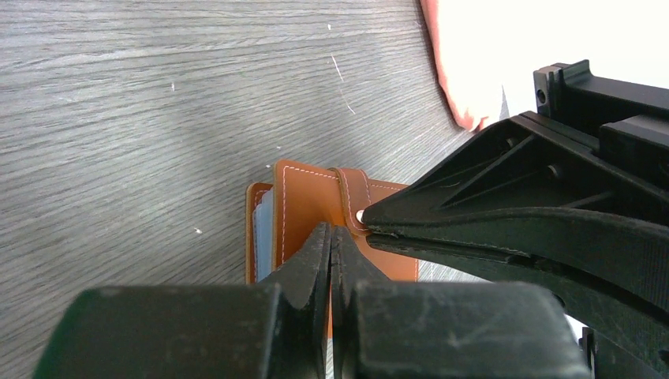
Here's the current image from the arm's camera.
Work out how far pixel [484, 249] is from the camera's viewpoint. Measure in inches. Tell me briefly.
Around 4.9 in.
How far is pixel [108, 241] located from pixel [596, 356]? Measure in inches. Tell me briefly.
About 13.6 in apart.
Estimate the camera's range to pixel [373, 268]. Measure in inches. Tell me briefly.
I'd estimate 3.7 in.
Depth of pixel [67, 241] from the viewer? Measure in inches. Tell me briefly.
It's about 3.9 in away.
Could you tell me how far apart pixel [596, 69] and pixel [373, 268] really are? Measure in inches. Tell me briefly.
20.7 in
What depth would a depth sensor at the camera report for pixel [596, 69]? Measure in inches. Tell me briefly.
Looks like 17.7 in.
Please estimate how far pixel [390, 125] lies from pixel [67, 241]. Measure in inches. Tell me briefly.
About 7.8 in, straight-line.
